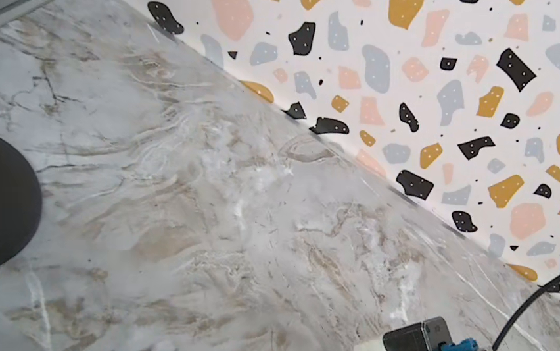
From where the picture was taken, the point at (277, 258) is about 41.7 centimetres away.
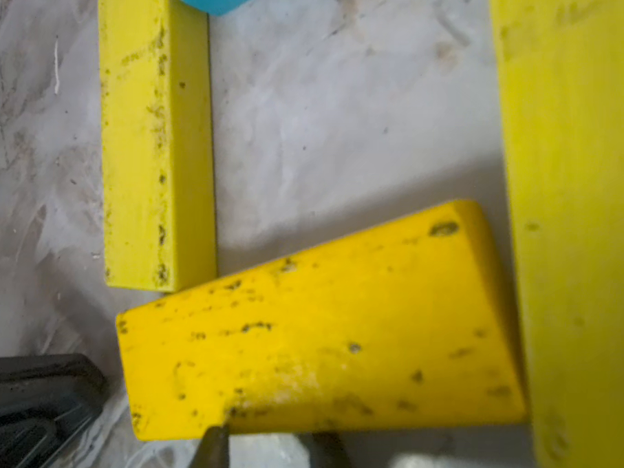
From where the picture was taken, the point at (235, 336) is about 9.5 centimetres away.
